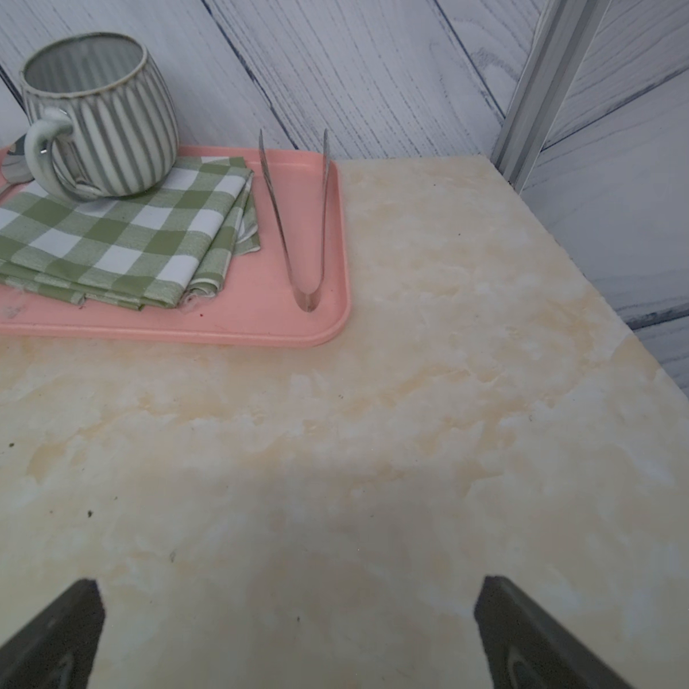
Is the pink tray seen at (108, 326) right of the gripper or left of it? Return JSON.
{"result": "left"}

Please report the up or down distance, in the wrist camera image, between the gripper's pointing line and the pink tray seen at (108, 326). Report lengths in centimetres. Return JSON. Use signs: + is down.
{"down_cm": -0.5}

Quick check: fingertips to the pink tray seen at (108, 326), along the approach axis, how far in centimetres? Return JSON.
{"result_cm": 14.9}

